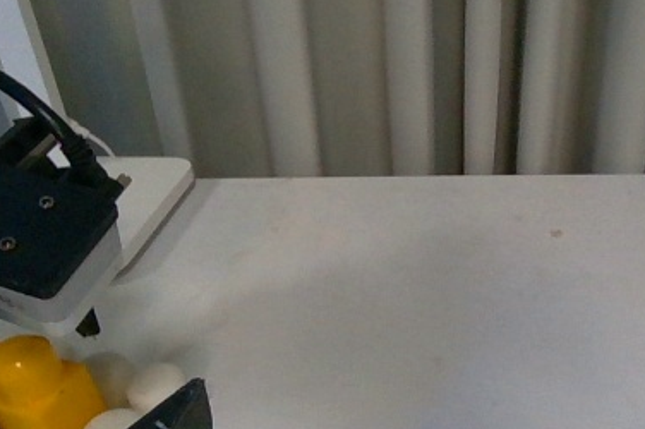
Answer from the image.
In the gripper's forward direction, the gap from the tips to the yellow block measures 4.6 inches.
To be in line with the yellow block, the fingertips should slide 6.0 inches to the left.
